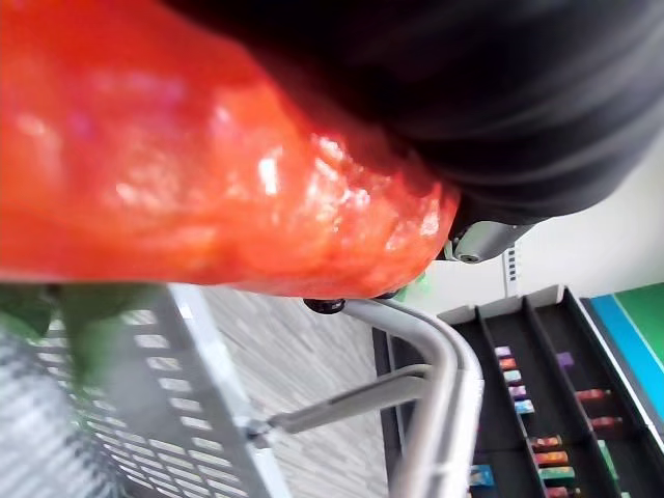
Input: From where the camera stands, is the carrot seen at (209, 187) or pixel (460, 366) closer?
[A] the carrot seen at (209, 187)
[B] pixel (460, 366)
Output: A
